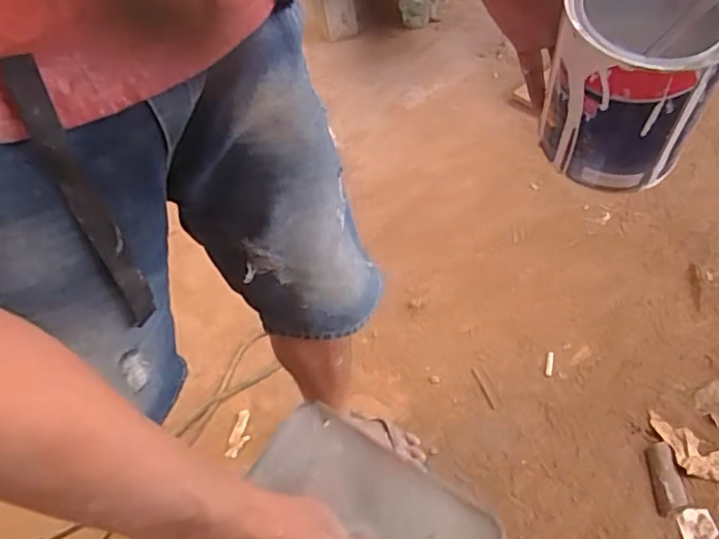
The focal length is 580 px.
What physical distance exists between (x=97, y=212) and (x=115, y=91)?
10.7 centimetres

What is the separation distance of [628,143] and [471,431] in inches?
29.92

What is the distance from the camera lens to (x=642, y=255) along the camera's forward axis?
1264mm

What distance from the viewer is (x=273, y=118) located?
22.56 inches

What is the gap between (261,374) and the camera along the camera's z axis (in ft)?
3.848

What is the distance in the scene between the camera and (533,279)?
125.6cm

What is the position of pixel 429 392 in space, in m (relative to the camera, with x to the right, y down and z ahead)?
(0.136, 0.231, 1.109)

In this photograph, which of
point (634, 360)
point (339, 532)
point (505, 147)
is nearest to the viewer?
point (339, 532)

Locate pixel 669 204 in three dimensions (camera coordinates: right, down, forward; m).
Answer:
(0.780, -0.164, 1.366)

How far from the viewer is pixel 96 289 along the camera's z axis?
1.896ft

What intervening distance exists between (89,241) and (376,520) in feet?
1.165

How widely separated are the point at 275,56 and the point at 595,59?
0.329m

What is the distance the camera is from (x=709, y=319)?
3.637 ft

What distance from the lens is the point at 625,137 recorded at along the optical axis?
0.391 m

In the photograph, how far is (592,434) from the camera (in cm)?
100.8

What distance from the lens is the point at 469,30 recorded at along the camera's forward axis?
2069 millimetres

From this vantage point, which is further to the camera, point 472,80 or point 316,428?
point 472,80

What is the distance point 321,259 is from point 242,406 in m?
0.547

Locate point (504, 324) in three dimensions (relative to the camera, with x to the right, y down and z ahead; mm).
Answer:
(304, 114, 1190)

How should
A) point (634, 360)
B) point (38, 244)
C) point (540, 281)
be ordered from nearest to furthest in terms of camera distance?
point (38, 244)
point (634, 360)
point (540, 281)

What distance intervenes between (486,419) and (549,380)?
5.82 inches

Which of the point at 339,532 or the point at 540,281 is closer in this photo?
the point at 339,532
